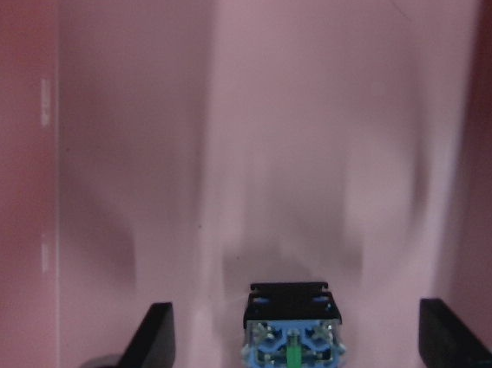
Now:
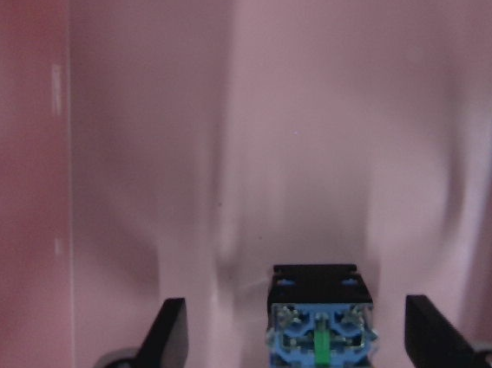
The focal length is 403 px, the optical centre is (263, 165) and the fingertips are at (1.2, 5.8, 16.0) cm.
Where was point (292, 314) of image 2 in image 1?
[265, 330]
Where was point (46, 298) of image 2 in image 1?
[32, 300]
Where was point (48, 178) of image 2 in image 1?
[35, 186]
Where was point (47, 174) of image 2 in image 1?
[34, 182]
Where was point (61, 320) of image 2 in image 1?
[46, 322]
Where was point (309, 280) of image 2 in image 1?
[282, 297]
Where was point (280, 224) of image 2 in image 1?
[257, 244]
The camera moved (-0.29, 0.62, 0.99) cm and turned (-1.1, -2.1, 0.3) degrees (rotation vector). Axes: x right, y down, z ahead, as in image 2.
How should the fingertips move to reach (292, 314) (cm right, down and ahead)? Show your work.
Match in image 1: (265, 330)
Lens distortion: small
With the camera's turn undone = (265, 330) rotated by (1.1, 2.1, -0.3) degrees = (281, 321)
Shift in x = 281 - 292 = -11 px
Pixels from centre = 281 - 263 = 18 px
Depth = (focal length · move right - pixels from centre · move ahead) / shift = (403 · (-0.29) - 18 · 0.99) / (-11) = (-116.87 - 17.82) / (-11) = -134.69 / (-11) = 12.2 cm
Right of the camera = (x - centre x) · depth / focal length = (292 - 263) · 12.2 / 403 = 0.9 cm
Down from the camera = (y - centre y) · depth / focal length = (314 - 165) · 12.2 / 403 = 4.5 cm
From the fingertips = (right, down, depth) - fingertips = (0.9, 4.5, 12.2) - (1.2, 5.8, 16.0) = (-0.3, -1.3, -3.8) cm
Between the fingers? maybe
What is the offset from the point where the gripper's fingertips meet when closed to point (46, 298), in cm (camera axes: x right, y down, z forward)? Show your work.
Match in image 1: (32, 300)
Lens distortion: small
With the camera's turn undone = (32, 300) rotated by (1.1, 2.1, -0.3) degrees = (53, 290)
Shift in y = 290 - 298 = -8 px, too small to triangulate
Depth ≈ 14.9 cm
Right of the camera = (x - centre x) · depth / focal length = (46 - 263) · 14.9 / 403 = -8.0 cm
Down from the camera = (y - centre y) · depth / focal length = (298 - 165) · 14.9 / 403 = 4.9 cm
From the fingertips = (right, down, depth) - fingertips = (-8.0, 4.9, 14.9) - (1.2, 5.8, 16.0) = (-9.2, -0.9, -1.1) cm
Between the fingers? no
